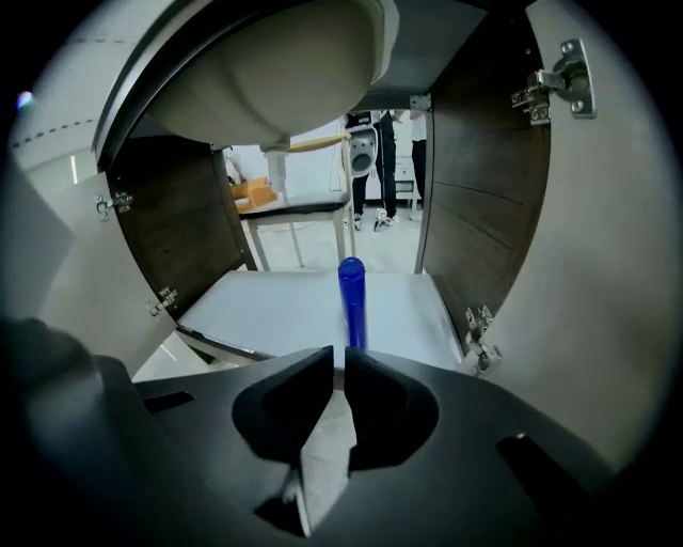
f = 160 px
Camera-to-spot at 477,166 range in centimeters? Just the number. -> 18.7
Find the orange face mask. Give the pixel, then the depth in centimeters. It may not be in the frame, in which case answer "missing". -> missing
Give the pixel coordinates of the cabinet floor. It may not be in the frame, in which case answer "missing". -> 256,311
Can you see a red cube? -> Nope
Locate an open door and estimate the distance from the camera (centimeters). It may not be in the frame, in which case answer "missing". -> 486,213, 18.9 centimeters
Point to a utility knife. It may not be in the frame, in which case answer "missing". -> missing
